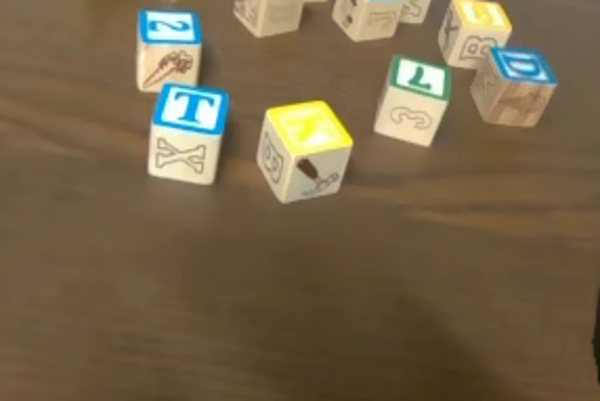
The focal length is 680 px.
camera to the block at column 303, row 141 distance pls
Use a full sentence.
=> The block at column 303, row 141 lies at roughly 284 mm from the camera.
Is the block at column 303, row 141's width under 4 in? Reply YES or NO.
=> YES.
